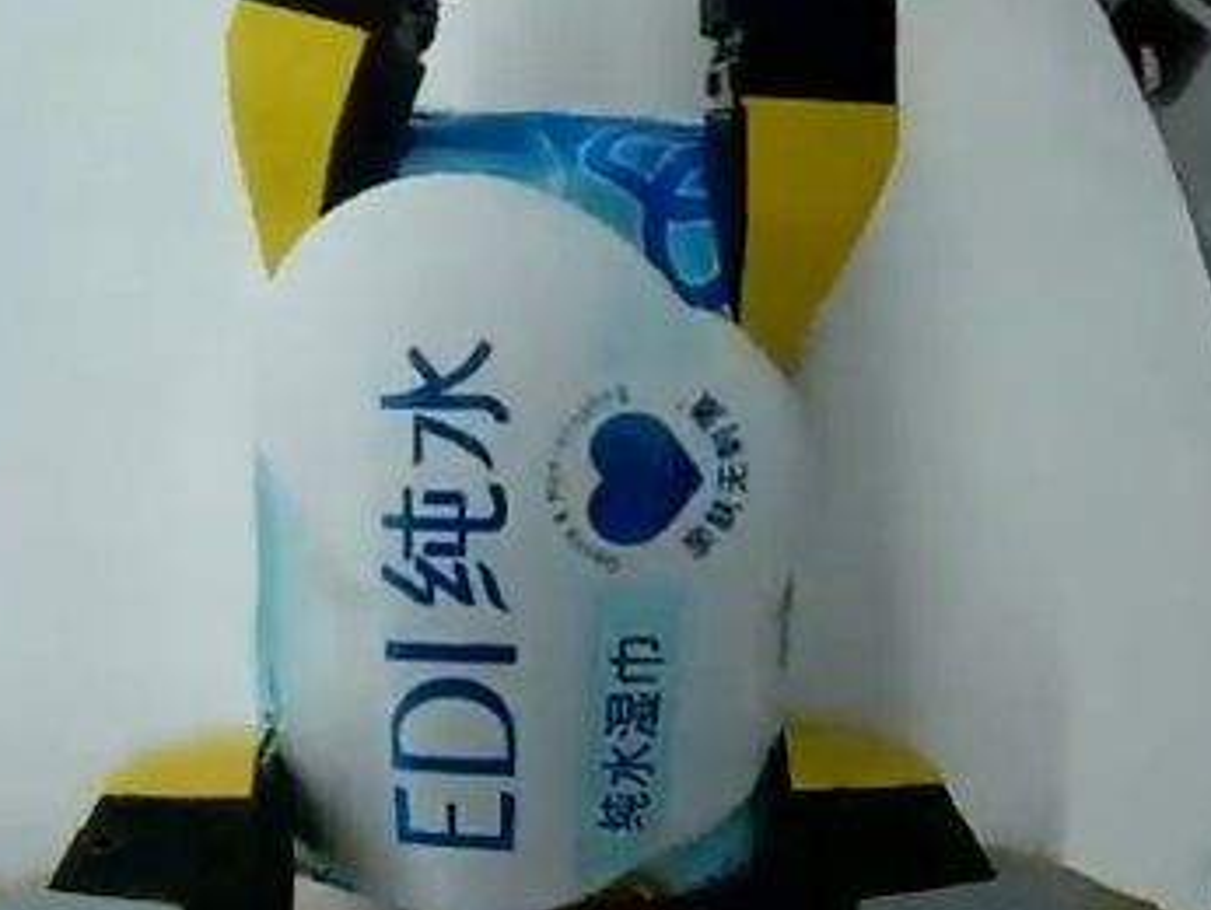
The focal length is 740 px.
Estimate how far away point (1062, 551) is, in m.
0.17
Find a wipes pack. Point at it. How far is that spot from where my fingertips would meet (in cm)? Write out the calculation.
Where the fingertips would meet: at (487, 693), depth ≈ 12.4 cm
Wipes pack: at (526, 453), depth ≈ 8.9 cm
Forward = object depth - fingertip depth = 8.9 - 12.4 = -3.5 cm
Right of the fingertips ≈ 0.5 cm
Down from the fingertips ≈ -4.5 cm
Distance = sqrt(forward^2 + right^2 + down^2) = sqrt((-3.5)^2 + 0.5^2 + (-4.5)^2) = 5.7 cm
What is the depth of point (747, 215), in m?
0.09
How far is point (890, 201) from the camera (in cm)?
19.0
